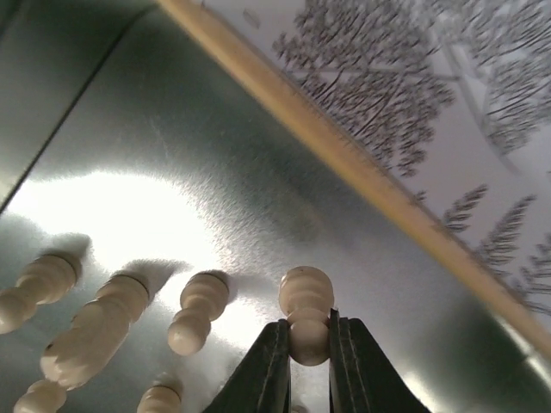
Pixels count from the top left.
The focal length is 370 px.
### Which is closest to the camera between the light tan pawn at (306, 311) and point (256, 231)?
the light tan pawn at (306, 311)

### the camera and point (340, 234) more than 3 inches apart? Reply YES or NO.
YES

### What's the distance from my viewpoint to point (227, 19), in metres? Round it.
roughly 0.11 metres

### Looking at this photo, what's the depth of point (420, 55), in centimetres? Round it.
roughly 11 centimetres

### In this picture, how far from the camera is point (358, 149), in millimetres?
roughly 119 millimetres

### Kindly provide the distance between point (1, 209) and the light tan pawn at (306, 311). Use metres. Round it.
roughly 0.11 metres

